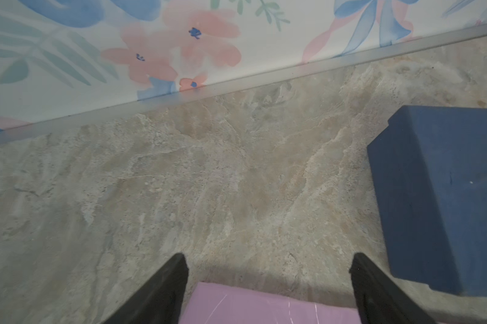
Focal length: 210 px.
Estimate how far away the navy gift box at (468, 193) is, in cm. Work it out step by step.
Actual span ≈ 13.8 cm
Endpoints: (468, 108), (468, 295)
Apparent span = 295 - 108 = 187 px
Distance = focal length · actual span / apparent span = 210 · 13.8 / 187 = 15.5 cm
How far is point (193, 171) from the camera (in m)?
0.225
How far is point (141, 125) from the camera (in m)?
0.246
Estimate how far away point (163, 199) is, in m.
0.212
